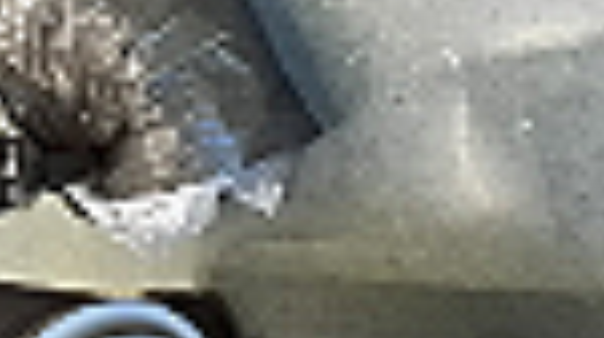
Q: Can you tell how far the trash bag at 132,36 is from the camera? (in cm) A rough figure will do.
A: around 56 cm
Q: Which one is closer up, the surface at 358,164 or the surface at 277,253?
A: the surface at 358,164
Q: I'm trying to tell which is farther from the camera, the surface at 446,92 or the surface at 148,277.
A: the surface at 148,277
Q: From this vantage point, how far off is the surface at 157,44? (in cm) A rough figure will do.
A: around 56 cm
